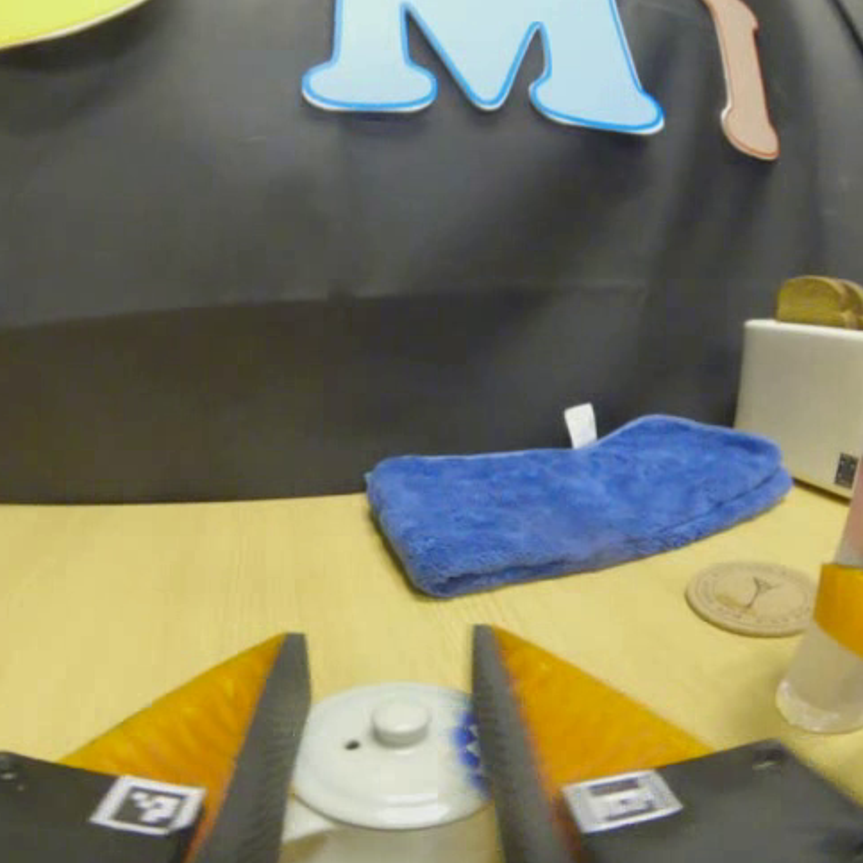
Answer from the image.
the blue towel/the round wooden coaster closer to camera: the round wooden coaster
